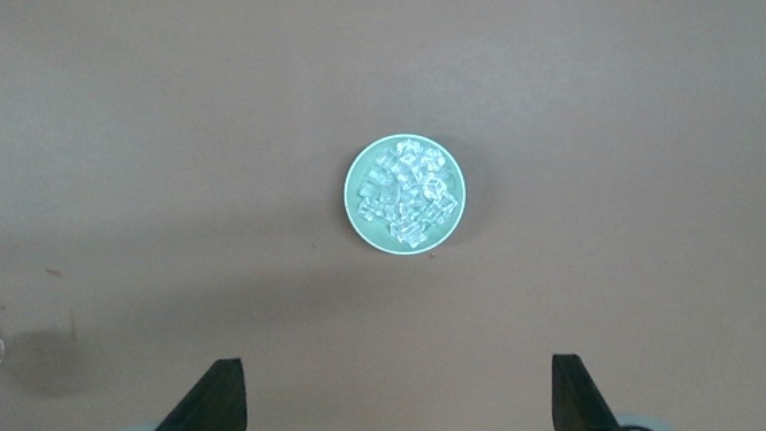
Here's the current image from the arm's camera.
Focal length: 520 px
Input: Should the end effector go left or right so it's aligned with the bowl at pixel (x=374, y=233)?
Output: left
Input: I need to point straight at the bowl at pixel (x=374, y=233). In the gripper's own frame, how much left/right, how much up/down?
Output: 5.2 cm to the left; 5.6 cm down
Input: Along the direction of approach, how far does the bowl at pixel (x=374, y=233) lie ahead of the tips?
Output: 43.0 cm
